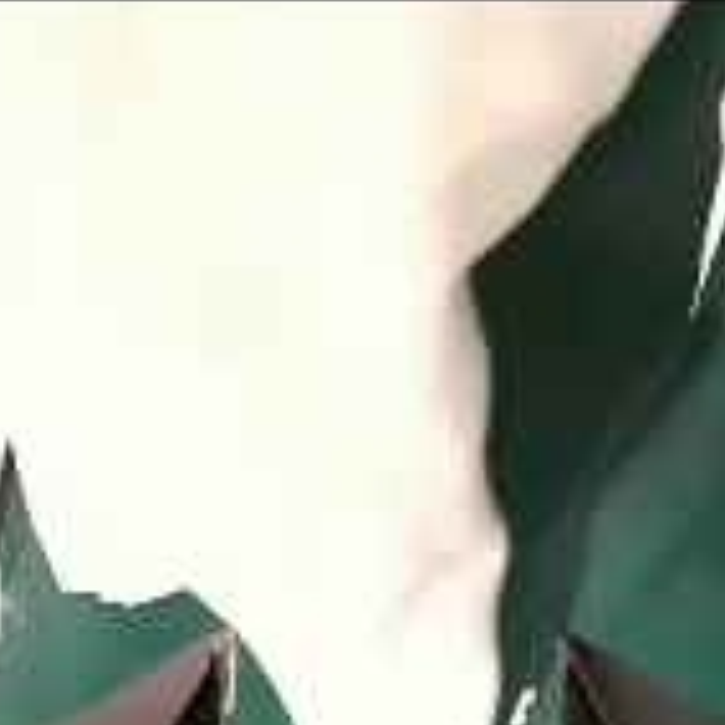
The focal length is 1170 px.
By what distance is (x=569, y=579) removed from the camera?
215 mm

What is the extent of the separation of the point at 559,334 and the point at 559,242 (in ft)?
0.052

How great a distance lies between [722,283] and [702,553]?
4.7 cm

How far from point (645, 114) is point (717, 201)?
0.017 m

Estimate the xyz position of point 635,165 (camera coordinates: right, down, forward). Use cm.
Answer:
(4.1, -3.0, 18.4)

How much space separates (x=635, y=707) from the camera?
0.141m

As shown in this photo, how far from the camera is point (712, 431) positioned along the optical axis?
192 millimetres

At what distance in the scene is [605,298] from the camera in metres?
0.194

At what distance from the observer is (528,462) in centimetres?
21.2

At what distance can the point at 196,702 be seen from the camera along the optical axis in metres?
0.141

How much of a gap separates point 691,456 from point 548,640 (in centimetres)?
5.0

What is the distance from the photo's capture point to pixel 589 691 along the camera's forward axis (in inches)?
6.01

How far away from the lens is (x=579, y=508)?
0.687ft

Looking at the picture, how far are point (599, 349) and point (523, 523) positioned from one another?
0.126 ft

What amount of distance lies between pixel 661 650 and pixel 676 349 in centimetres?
5.7

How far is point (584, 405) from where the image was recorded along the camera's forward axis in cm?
20.2

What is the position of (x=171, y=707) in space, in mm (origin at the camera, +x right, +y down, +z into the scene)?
(-23, 41, 135)

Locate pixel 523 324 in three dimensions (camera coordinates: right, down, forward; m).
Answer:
(0.027, -0.006, 0.203)
